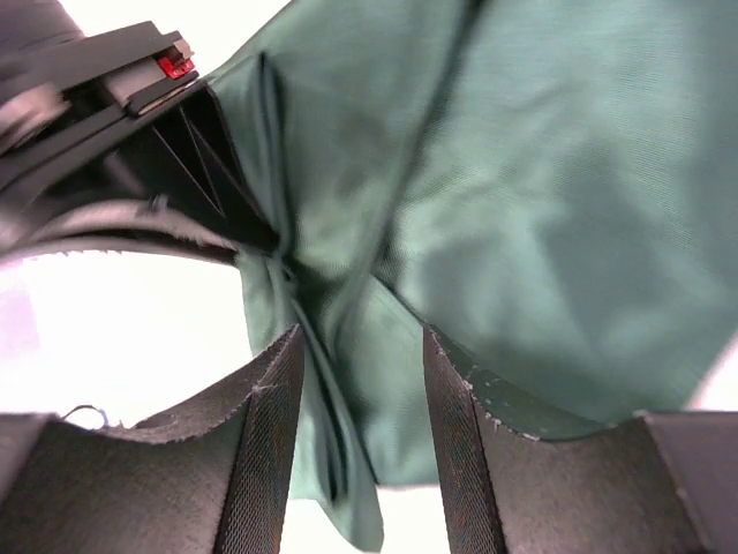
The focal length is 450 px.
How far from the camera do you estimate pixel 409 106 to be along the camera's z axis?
0.601ft

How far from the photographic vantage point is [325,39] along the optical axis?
19.6cm

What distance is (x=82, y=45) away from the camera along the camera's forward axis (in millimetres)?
123

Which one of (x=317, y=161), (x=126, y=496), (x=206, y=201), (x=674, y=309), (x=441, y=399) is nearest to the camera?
(x=126, y=496)

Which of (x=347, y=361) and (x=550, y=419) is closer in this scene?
(x=550, y=419)

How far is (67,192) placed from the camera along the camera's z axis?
117 mm

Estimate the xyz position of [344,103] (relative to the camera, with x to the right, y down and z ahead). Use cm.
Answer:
(-1.0, -7.6, 19.7)

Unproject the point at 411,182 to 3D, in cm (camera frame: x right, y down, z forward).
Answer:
(1.8, -4.0, 18.9)

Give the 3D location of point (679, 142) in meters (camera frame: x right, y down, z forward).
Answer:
(0.099, -0.043, 0.141)

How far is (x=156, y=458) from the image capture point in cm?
5.0

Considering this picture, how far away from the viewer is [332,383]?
21.5 centimetres

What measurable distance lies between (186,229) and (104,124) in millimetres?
52

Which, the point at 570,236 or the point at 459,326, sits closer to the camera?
the point at 570,236

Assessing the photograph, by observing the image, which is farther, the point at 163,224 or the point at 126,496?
the point at 163,224

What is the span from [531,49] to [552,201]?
0.177ft

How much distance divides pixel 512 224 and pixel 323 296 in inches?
3.69

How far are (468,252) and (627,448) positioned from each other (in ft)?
0.476

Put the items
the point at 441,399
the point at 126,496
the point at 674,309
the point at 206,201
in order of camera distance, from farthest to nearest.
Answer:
the point at 206,201, the point at 674,309, the point at 441,399, the point at 126,496

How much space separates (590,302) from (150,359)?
27.2 cm

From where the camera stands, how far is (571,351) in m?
0.168

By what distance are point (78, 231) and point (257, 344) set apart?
0.100 m

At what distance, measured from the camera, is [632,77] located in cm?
14.4

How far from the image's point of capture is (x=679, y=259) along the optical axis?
146 mm
